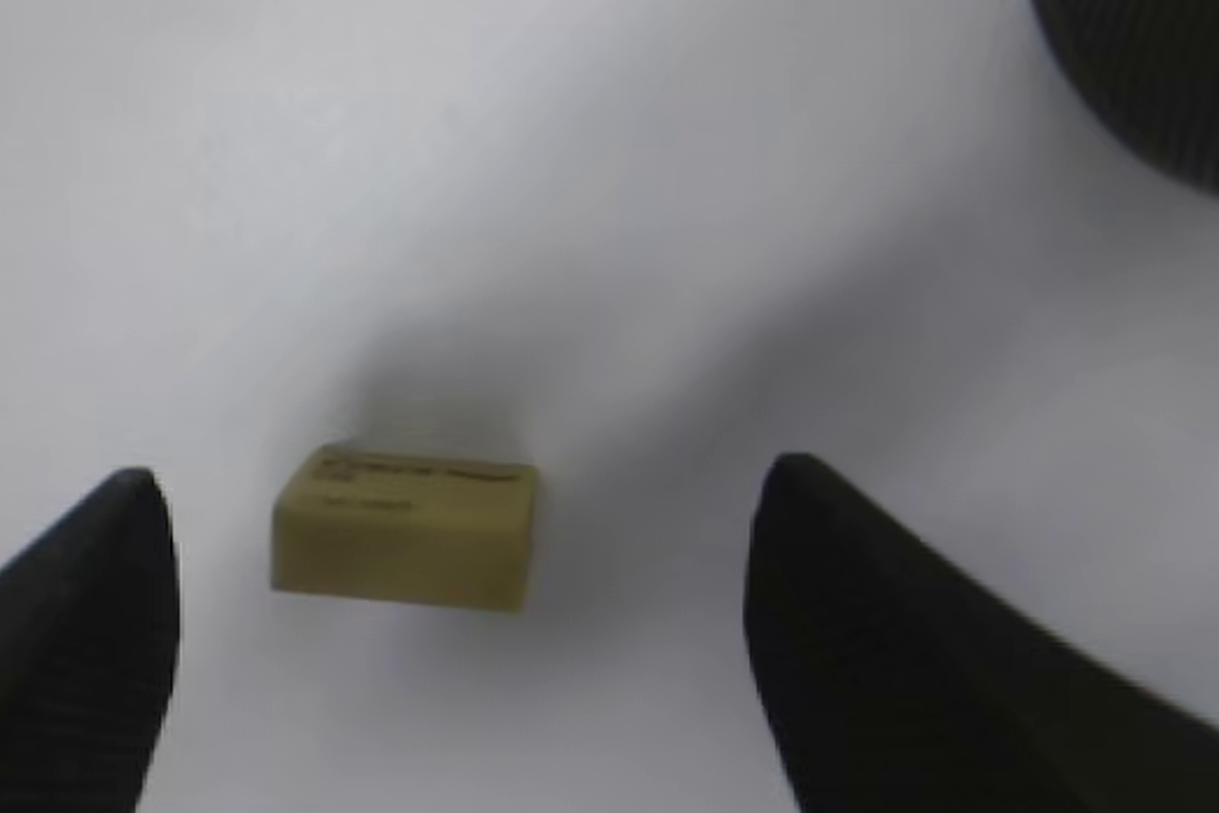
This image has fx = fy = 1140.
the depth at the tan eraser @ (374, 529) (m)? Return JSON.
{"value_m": 0.142}
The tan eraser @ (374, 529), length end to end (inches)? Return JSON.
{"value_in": 1.3}
